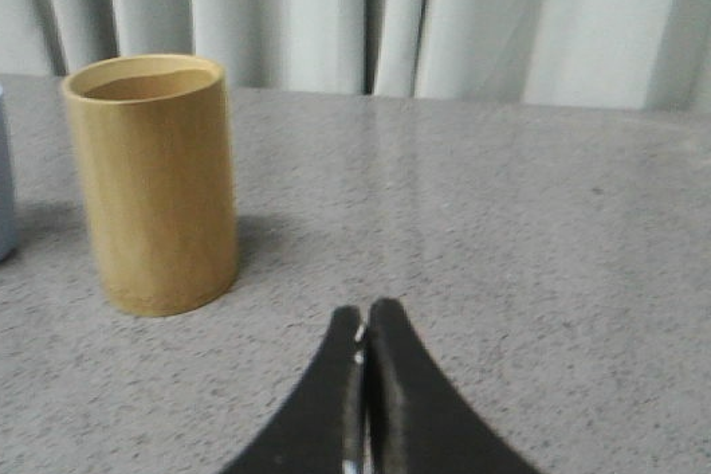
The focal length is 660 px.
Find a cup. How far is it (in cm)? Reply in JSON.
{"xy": [148, 114], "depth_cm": 31.8}
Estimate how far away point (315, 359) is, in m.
0.092
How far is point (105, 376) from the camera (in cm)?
33.2
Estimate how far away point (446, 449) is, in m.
0.070
